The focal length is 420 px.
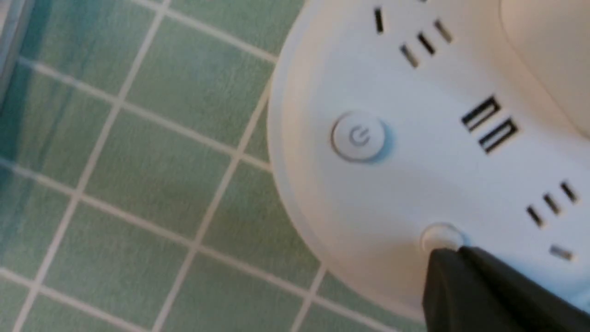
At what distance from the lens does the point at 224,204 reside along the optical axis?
157 mm

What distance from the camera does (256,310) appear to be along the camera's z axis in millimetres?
159

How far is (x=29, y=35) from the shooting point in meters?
0.155

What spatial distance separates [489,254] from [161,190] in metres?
0.113

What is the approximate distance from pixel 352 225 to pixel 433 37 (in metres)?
0.061

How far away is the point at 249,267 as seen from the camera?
15.8cm

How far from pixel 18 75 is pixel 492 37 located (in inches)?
6.45

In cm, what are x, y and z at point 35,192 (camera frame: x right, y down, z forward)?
(-9.7, 0.8, 15.6)

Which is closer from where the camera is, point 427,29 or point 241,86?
point 427,29

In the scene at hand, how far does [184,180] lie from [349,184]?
66 millimetres

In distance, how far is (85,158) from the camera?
156 mm

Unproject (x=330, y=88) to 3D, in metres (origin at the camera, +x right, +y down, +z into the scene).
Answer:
(0.011, -0.024, 0.125)

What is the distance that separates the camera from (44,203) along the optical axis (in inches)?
6.17

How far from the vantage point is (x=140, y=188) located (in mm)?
157

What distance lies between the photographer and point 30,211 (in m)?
0.157

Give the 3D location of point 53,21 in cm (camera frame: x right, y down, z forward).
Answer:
(-8.9, -5.5, 15.5)

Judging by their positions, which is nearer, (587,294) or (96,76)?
(587,294)

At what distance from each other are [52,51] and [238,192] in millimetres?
86

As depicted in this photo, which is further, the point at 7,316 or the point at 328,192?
the point at 7,316

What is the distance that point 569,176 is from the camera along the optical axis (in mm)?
127

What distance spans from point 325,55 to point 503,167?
0.063m
